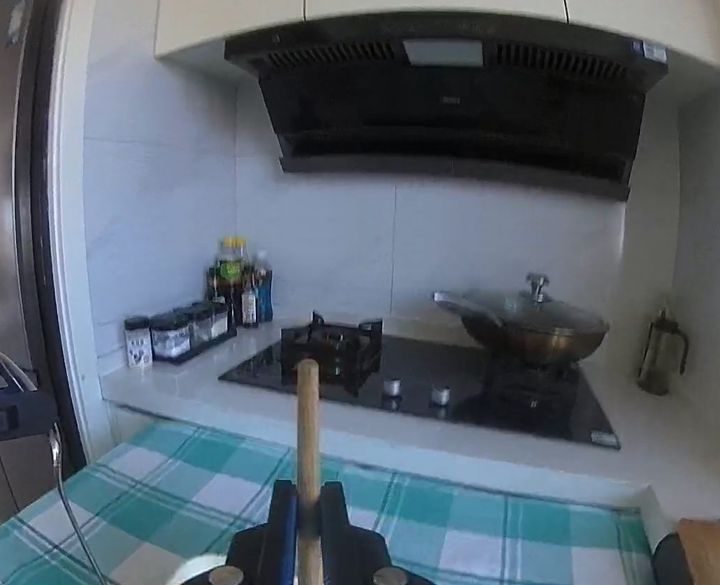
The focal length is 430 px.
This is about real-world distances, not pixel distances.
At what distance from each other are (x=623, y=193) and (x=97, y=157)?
1.15 m

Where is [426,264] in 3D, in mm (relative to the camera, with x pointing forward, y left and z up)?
(1133, -177, 77)

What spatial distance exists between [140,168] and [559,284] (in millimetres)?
1040

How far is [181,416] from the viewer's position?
0.71 meters

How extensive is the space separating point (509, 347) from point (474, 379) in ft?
0.47

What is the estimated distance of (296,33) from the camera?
29.62 inches

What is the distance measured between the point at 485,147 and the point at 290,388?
27.35 inches

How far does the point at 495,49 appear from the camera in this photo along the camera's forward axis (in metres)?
0.72

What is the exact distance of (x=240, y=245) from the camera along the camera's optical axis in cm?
117.9

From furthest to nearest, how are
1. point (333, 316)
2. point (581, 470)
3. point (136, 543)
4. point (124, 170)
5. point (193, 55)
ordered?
point (333, 316) > point (193, 55) > point (124, 170) > point (581, 470) > point (136, 543)

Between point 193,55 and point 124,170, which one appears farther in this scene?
point 193,55

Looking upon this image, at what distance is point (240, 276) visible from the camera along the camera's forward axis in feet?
3.74

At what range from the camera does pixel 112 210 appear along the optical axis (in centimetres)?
78.1

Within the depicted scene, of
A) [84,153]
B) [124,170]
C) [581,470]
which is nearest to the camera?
[581,470]

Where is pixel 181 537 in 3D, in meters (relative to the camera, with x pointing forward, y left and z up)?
(0.427, 0.216, -0.294)

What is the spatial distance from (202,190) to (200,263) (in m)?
0.20

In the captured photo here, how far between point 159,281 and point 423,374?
2.100ft

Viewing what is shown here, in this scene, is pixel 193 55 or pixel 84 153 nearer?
pixel 84 153

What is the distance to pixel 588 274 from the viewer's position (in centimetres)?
100.8

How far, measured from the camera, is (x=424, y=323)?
3.789 feet

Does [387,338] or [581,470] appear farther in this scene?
[387,338]

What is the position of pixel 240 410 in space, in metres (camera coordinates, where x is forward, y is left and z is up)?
(0.676, 0.198, -0.194)

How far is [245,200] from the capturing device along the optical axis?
1.24 metres
